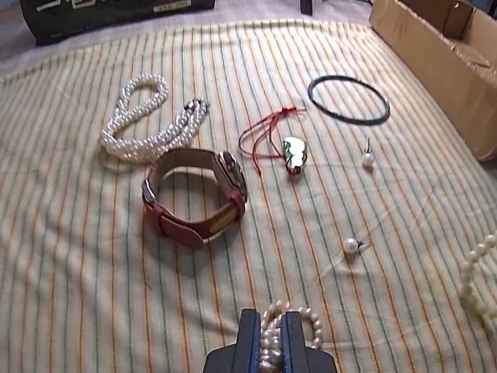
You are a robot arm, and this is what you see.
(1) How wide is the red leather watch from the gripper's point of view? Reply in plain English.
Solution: About 0.057 m, judging by the image.
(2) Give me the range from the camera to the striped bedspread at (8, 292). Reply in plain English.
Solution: Approximately 0.160 m.
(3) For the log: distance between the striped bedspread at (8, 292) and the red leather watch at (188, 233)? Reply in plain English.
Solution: ~0.115 m
